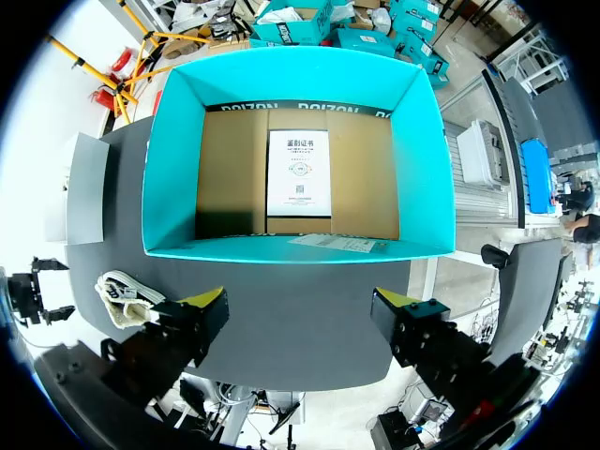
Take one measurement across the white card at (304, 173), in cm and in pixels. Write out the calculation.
True size: about 11.0 cm
Edges: (268, 173), (329, 173)
Size in pixels = 329 - 268 = 61 px
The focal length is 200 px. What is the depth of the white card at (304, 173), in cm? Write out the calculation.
Distance from the camera = focal length * true size / size in pixels = 200 * 11.0 / 61 = 36.1 cm
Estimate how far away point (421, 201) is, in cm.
27.2
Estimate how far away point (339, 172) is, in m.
0.346
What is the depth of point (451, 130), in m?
0.964
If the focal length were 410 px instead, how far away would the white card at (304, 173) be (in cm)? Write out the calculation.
Distance from the camera = focal length * true size / size in pixels = 410 * 11.0 / 61 = 73.9 cm
